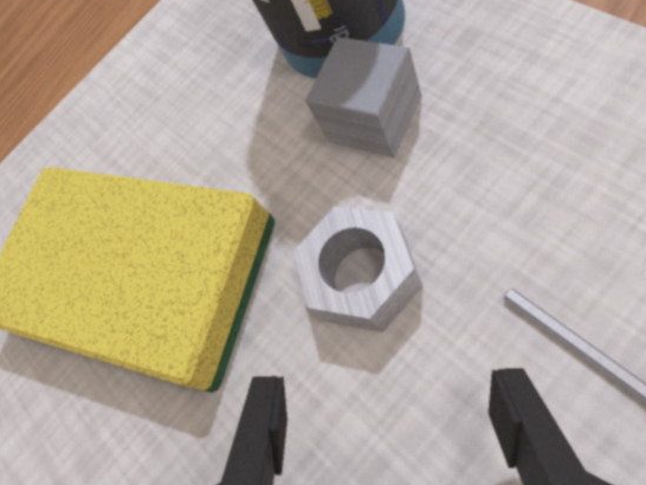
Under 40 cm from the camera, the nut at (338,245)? Yep
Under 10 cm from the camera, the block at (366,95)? Nope
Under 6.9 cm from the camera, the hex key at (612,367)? Nope
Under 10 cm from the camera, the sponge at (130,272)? Nope
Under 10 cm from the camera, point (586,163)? Nope
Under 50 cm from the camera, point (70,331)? Yep
